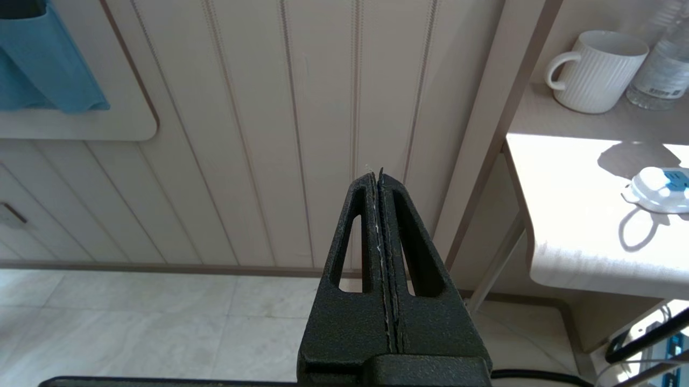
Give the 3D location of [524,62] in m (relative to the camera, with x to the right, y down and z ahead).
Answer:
(0.207, -0.163, 0.418)

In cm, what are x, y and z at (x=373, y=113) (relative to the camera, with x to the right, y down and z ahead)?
(5.0, -17.2, 70.2)

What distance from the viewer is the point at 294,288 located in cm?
112.3

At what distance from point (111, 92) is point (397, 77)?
54.6 cm

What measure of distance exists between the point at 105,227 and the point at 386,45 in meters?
0.937

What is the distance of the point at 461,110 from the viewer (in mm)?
687

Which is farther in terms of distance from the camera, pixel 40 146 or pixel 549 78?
pixel 40 146

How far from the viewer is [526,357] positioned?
100.5 cm

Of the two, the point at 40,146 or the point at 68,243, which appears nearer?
the point at 40,146

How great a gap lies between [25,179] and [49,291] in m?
0.470

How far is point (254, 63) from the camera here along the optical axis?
0.630 m

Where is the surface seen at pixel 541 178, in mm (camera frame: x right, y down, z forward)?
(243, -26, 446)

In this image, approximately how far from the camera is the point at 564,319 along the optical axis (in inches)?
42.14

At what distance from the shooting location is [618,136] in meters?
0.506

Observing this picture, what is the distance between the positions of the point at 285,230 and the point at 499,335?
702 millimetres

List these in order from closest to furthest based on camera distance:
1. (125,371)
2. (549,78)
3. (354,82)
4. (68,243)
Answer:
1. (549,78)
2. (354,82)
3. (125,371)
4. (68,243)

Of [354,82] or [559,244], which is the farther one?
[354,82]

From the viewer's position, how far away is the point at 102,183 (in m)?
0.878

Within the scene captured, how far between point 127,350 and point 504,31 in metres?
1.208

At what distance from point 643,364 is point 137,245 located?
1.427 m

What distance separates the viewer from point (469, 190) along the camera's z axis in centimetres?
59.8

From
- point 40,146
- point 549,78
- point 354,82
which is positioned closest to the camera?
point 549,78

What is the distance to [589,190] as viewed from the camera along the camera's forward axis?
434mm
